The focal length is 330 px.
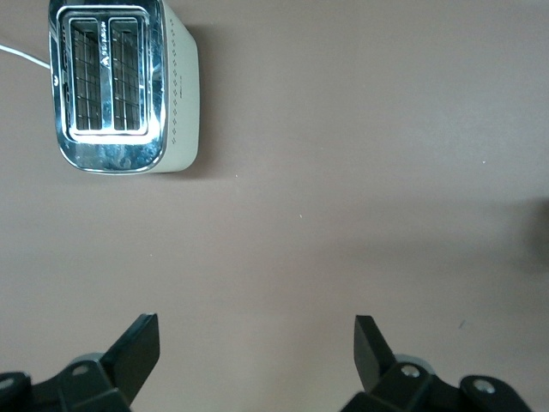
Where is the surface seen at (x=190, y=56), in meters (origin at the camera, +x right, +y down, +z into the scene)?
(-0.137, -0.241, 0.520)

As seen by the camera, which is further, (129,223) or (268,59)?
(129,223)

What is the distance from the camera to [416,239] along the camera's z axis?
61.0cm

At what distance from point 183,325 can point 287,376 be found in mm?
231

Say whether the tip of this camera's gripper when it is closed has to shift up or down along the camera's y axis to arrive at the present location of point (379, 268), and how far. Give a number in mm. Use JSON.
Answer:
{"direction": "down", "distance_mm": 47}

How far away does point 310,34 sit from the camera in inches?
22.54

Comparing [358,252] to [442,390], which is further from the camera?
[358,252]

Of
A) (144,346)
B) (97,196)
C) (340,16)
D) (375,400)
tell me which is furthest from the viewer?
(97,196)

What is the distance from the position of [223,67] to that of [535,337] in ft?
2.513

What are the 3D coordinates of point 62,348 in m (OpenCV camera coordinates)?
(-0.439, 0.284, 0.672)

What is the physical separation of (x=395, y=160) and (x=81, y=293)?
0.656 meters

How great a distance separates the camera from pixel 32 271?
65.3 centimetres

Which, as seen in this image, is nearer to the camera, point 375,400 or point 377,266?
point 375,400

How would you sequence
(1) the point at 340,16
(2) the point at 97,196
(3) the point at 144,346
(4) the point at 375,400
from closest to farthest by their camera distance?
(4) the point at 375,400
(3) the point at 144,346
(1) the point at 340,16
(2) the point at 97,196

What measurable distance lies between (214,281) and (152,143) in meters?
0.302

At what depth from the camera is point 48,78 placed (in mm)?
602

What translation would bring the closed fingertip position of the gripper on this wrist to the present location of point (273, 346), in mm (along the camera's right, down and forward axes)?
(3, 206, 486)

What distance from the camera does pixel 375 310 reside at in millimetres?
631

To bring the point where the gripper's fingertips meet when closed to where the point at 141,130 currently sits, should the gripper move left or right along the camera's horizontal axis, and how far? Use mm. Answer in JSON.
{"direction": "left", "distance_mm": 170}

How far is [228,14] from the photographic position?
57.4 cm

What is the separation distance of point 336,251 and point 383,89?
0.982ft

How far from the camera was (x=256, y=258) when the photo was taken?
629mm

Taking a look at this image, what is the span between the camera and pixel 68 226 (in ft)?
2.091

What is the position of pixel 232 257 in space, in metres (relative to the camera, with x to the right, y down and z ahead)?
(-0.084, 0.091, 0.631)

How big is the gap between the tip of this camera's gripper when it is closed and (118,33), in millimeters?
453

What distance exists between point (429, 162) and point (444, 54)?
18.5 centimetres

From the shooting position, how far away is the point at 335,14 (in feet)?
1.858
